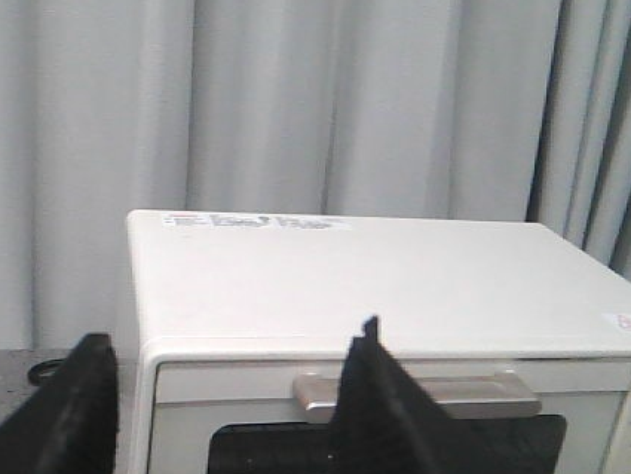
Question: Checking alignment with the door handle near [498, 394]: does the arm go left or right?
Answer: right

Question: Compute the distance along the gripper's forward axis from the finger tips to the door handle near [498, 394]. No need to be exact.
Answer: 23 cm

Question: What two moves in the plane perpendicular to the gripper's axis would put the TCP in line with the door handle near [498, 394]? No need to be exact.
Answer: right 14 cm; down 17 cm

